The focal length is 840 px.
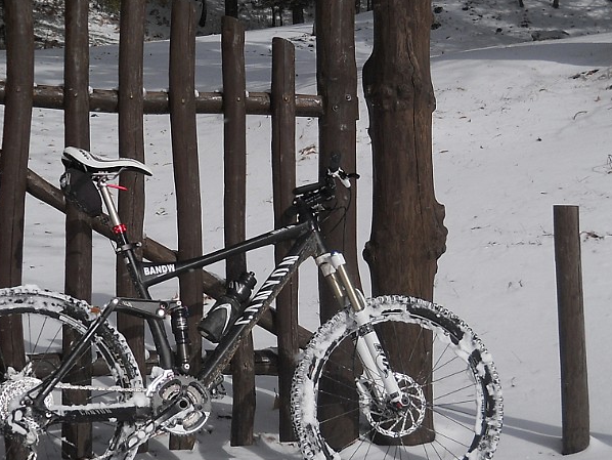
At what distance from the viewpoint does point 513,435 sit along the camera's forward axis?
3935mm

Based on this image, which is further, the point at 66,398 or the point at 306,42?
the point at 306,42

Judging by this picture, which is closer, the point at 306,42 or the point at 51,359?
the point at 51,359

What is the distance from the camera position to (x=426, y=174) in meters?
3.81

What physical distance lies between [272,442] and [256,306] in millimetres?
902

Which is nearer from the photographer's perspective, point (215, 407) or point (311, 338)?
point (311, 338)

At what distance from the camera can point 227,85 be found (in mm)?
3796

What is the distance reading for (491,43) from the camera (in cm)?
1725

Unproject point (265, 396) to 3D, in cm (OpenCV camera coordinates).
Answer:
(-22, 92, 465)

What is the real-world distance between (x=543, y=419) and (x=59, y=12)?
29.6 meters

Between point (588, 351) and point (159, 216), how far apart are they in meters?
4.85

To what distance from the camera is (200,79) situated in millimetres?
13979

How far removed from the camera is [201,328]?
334cm

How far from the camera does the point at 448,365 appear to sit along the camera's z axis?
4842mm

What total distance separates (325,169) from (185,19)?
0.91 meters

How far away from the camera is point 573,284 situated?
12.0 feet

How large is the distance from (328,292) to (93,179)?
118cm

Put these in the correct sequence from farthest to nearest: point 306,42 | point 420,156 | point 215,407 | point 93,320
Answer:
point 306,42 → point 215,407 → point 420,156 → point 93,320

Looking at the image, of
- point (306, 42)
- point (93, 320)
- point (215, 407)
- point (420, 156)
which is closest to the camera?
point (93, 320)

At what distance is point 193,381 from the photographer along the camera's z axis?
3248 mm

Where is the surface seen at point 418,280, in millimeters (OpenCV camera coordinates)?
(510, 228, 3797)

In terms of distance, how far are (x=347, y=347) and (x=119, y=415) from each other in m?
1.10

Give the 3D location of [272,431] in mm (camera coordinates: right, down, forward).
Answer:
(-160, 979, 4080)
